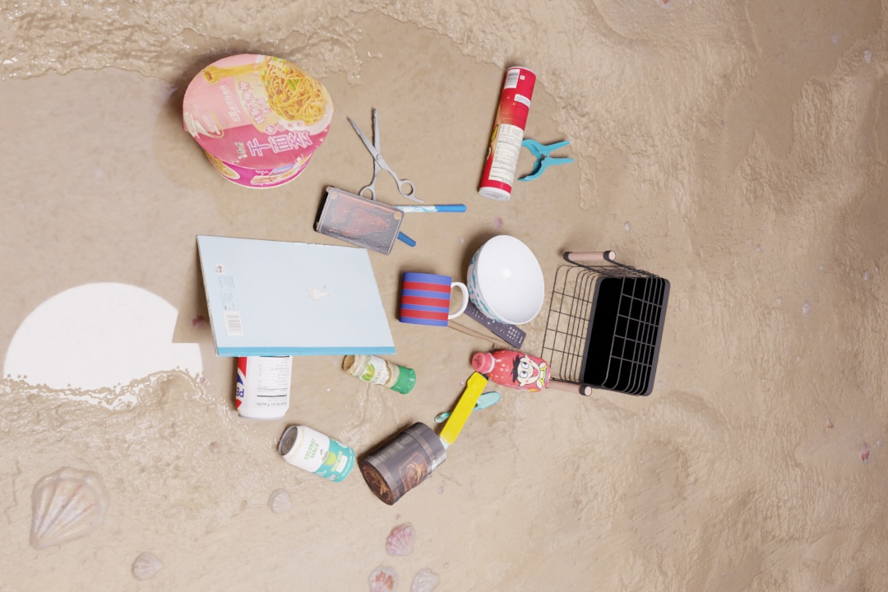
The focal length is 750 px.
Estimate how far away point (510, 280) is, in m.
1.18
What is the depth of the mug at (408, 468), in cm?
114.6
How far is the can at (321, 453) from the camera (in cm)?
106.7
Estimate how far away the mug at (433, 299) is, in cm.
115.7
